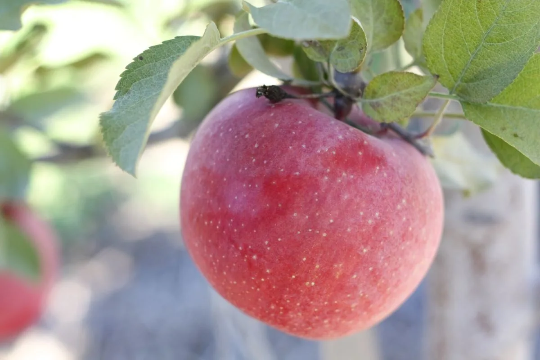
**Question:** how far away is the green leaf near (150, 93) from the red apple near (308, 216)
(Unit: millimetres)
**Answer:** 62 mm

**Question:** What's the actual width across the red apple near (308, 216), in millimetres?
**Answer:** 82 mm

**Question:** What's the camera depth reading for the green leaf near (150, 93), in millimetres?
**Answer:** 221 mm

